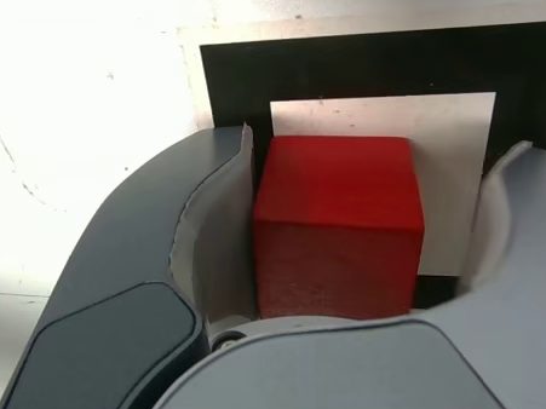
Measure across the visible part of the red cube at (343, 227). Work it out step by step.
True size ≈ 3.9 cm
Edges: (253, 226), (422, 228)
Size in the image = √((422 - 253)² + (228 - 226)²) = 169 px
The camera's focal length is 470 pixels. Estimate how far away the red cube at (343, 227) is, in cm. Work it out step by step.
Depth = focal length · true size / size in the image = 470 · 3.9 / 169 = 10.8 cm
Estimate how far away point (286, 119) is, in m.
0.141
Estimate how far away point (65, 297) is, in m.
0.076
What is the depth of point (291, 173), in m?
0.126
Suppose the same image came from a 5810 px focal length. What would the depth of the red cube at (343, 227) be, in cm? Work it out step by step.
Depth = focal length · true size / size in the image = 5810 · 3.9 / 169 = 134.1 cm
